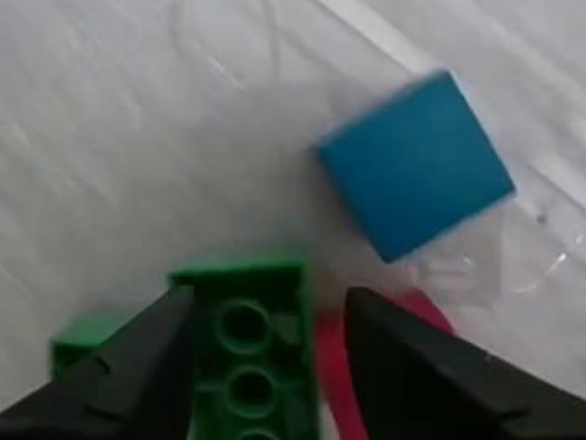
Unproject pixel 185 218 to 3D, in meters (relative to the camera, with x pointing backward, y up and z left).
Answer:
(-0.146, 0.000, 0.030)

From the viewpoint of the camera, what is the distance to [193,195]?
0.145 meters

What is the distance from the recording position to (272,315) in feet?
0.408

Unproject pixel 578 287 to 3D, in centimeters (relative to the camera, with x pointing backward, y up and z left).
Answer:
(-15.0, -1.8, -7.4)

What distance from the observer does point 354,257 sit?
0.148 metres

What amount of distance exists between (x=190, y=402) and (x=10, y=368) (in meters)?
0.101

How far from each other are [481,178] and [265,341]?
5.8 cm

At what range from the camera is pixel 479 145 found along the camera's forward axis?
112 mm

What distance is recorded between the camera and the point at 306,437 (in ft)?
0.425

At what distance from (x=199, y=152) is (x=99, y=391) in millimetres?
92

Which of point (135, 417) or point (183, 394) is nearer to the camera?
point (135, 417)

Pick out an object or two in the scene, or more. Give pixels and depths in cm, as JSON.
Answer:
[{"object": "long green brick", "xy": [252, 401], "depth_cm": 12.7}, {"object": "blue cube", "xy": [417, 167], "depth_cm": 11.3}]

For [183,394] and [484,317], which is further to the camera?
[484,317]

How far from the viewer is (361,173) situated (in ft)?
0.373

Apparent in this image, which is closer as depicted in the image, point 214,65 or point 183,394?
point 183,394

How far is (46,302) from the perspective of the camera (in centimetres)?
15.0

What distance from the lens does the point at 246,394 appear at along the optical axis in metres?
0.128

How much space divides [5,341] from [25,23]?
3.65 inches
